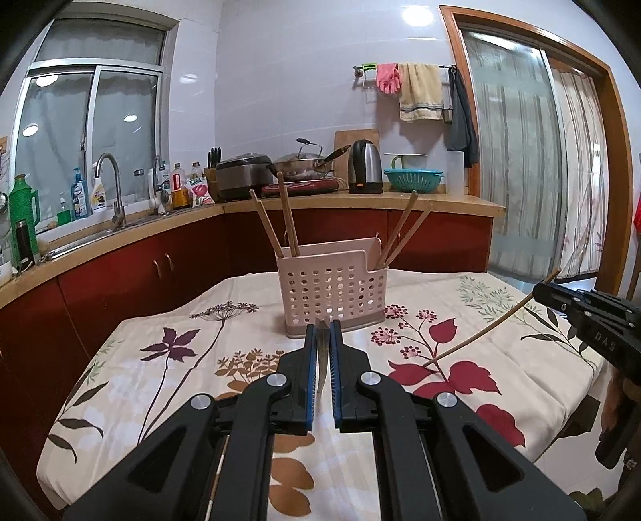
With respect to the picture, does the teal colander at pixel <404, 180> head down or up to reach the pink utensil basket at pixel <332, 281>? down
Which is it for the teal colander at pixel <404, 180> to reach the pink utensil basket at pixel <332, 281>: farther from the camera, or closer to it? closer
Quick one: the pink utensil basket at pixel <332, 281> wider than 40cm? no
